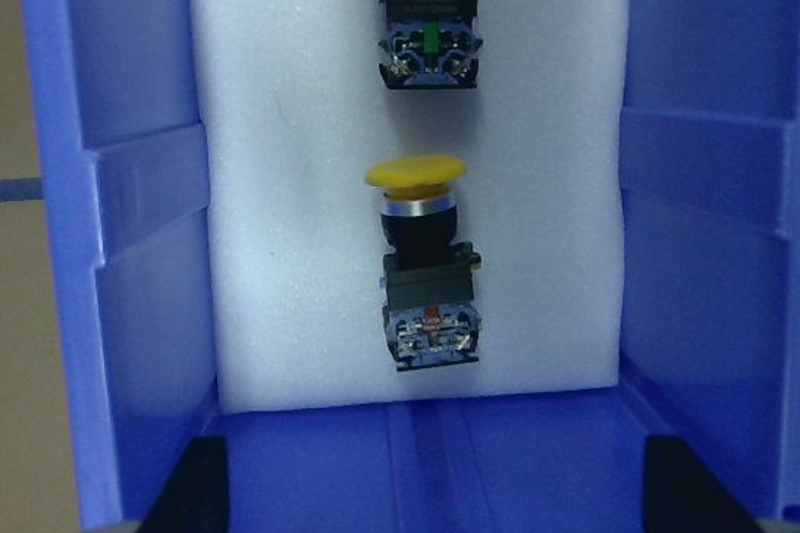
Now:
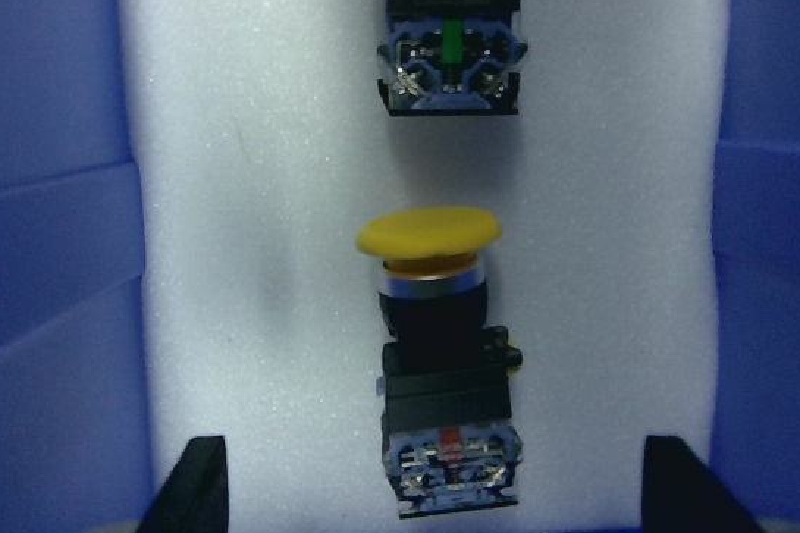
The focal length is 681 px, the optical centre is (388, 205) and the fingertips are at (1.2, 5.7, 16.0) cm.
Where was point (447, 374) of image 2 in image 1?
[429, 269]
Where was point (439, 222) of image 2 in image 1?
[423, 165]
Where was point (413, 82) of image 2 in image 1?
[404, 66]
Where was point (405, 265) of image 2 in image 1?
[399, 192]
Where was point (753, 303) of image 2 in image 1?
[647, 223]
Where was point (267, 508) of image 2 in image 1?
[300, 377]
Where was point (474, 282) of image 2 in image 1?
[448, 206]
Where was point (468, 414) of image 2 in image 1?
[444, 297]
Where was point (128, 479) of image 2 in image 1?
[199, 354]
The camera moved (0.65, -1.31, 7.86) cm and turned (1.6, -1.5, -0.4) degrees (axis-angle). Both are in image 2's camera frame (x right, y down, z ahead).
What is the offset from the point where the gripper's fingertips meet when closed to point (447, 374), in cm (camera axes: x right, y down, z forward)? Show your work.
Match in image 1: (429, 269)
Lens distortion: small
With the camera's turn undone = (429, 269) rotated by (-1.6, 1.5, 0.4) degrees = (447, 289)
Parallax in y = 289 - 374 = -85 px
Pixels from centre = 289 - 205 = 84 px
Depth = (focal length * move down - pixels from centre * move ahead) / parallax = (681 * (-1.31) - 84 * 7.86) / (-85) = (-892.11 - 660.24) / (-85) = -1552.35 / (-85) = 18.3 cm
Right of the camera = (x - centre x) * depth / focal length = (447 - 388) * 18.3 / 681 = 1.6 cm
Down from the camera = (y - centre y) * depth / focal length = (374 - 205) * 18.3 / 681 = 4.5 cm
From the fingertips = (right, down, depth) - fingertips = (1.6, 4.5, 18.3) - (1.2, 5.7, 16.0) = (0.4, -1.2, 2.3) cm
Between the fingers? no
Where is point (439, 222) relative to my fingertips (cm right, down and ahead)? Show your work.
Match in image 1: (423, 165)
Lens distortion: small
With the camera's turn undone = (423, 165) rotated by (-1.6, 1.5, 0.4) degrees = (441, 184)
Parallax in y = 184 - 222 = -38 px
Pixels from centre = 184 - 205 = -21 px
Depth = (focal length * move down - pixels from centre * move ahead) / parallax = (681 * (-1.31) - (-21) * 7.86) / (-38) = (-892.11 - (-165.06)) / (-38) = -727.05 / (-38) = 19.1 cm
Right of the camera = (x - centre x) * depth / focal length = (439 - 388) * 19.1 / 681 = 1.4 cm
Down from the camera = (y - centre y) * depth / focal length = (222 - 205) * 19.1 / 681 = 0.5 cm
From the fingertips = (right, down, depth) - fingertips = (1.4, 0.5, 19.1) - (1.2, 5.7, 16.0) = (0.2, -5.2, 3.1) cm
Between the fingers? no
